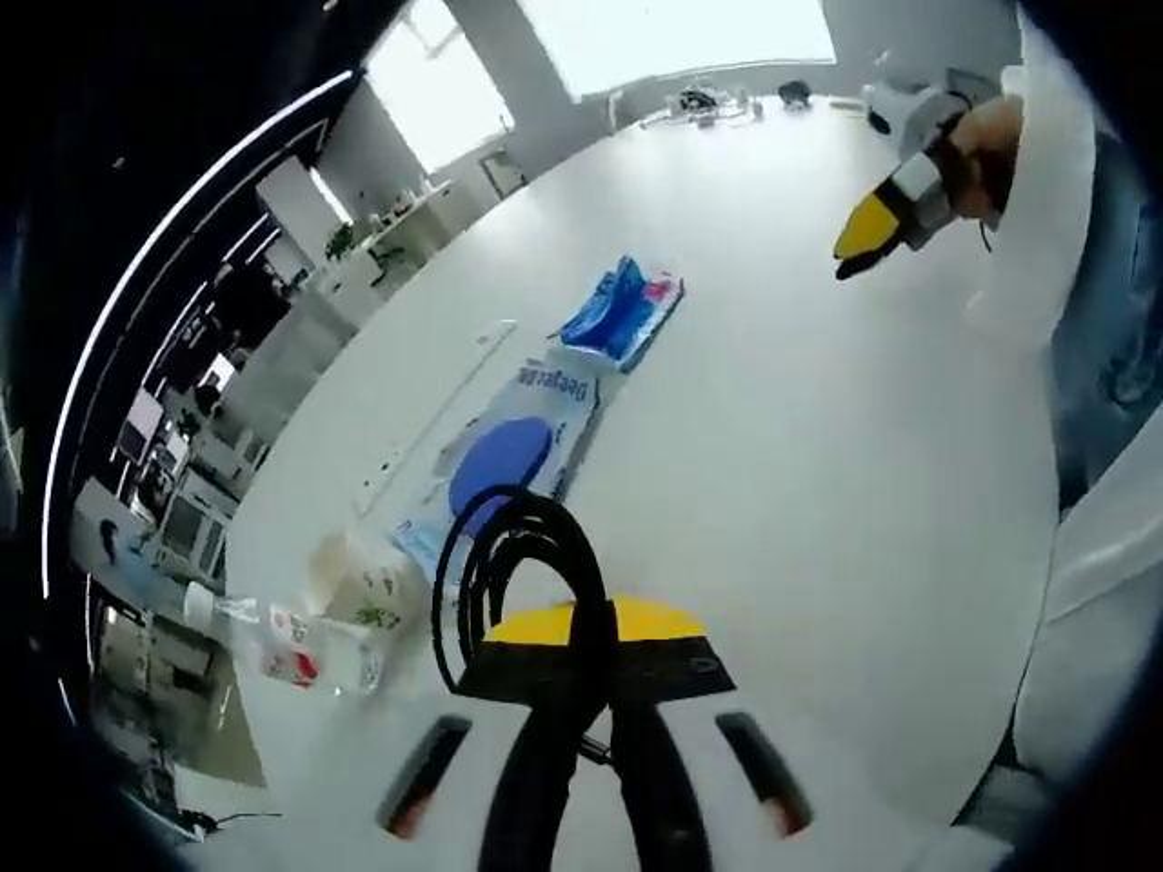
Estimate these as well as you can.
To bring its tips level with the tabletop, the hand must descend 4.1 in.
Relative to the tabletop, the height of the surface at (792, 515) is 0.0 in.
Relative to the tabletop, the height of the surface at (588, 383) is 0.8 in.
